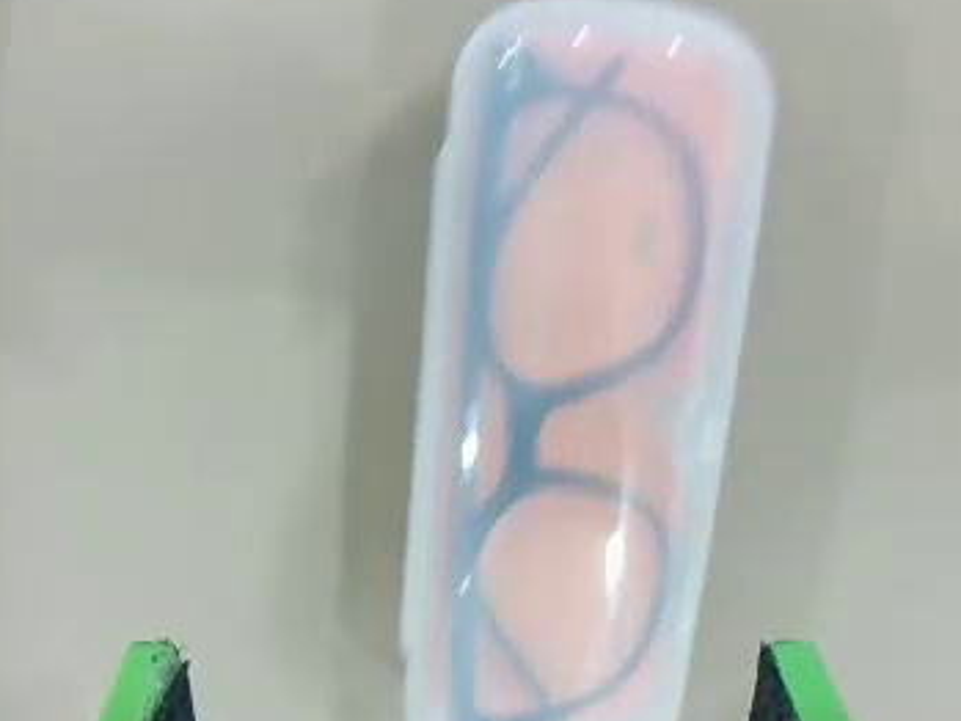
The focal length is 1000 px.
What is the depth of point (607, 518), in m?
0.200
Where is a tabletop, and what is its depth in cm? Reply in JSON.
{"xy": [72, 152], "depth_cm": 19.1}
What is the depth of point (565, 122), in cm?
18.3
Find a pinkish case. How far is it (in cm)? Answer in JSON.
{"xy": [582, 386], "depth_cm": 19.3}
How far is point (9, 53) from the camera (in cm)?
18.4
